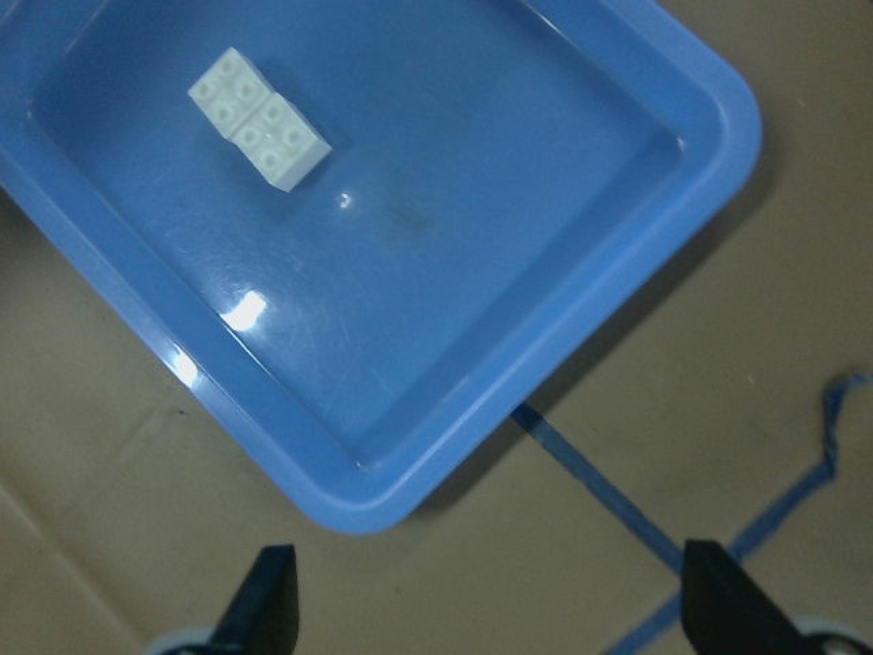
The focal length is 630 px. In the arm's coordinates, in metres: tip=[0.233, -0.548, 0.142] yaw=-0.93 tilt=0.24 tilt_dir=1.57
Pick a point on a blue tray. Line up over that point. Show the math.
Blue tray: pixel (532, 150)
Where the gripper would land: (524, 463)
Offset right in the picture ~ 0.008 m
Offset up in the picture ~ 0.148 m
Picture right, in the arm's axes = (cos(yaw), sin(yaw)) = (cos(-0.93), sin(-0.93)) = (0.598, -0.802)
Picture up, in the arm's axes = (-sin(yaw), cos(yaw)) = (0.802, 0.598)
Move = offset right * picture right + offset up * picture up = 0.008 * (0.598, -0.802) + 0.148 * (0.802, 0.598) = (0.123, 0.082) m
Goal = tip + move = (0.233, -0.548) + (0.123, 0.082) = (0.356, -0.466) m
Distance to move = sqrt(0.123**2 + 0.082**2) = 0.148 m
Lined up before moving (within 0.02 m)? 0.148 >= 0.02, so no
